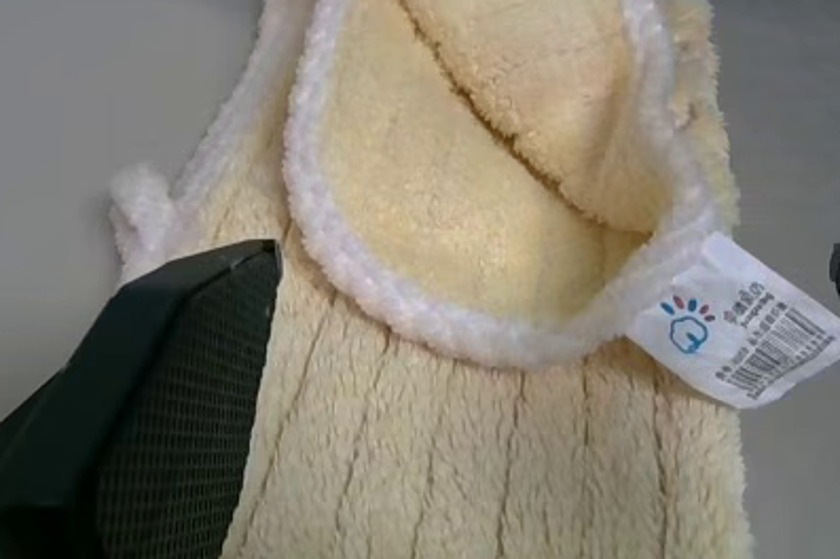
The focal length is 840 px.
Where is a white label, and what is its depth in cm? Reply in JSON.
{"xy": [735, 329], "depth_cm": 14.6}
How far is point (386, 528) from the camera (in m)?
0.13
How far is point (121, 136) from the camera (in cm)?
18.7
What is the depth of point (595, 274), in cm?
16.8
